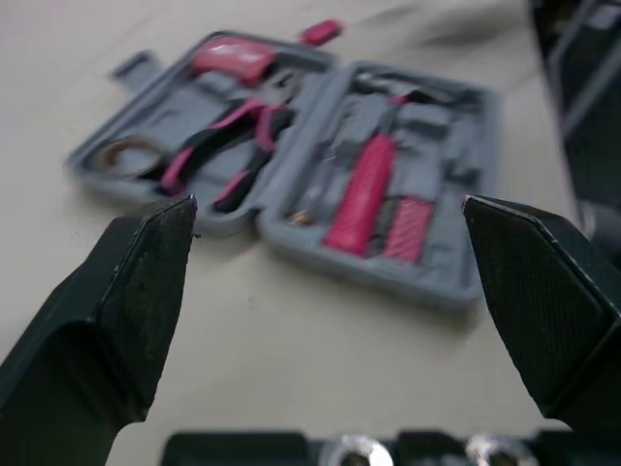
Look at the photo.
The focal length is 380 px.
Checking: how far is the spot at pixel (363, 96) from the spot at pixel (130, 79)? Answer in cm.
18.0

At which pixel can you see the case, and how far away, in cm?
(441, 285), 18.3 cm

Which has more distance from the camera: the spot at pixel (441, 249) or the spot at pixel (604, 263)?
spot at pixel (441, 249)

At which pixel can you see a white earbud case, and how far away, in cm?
not in view

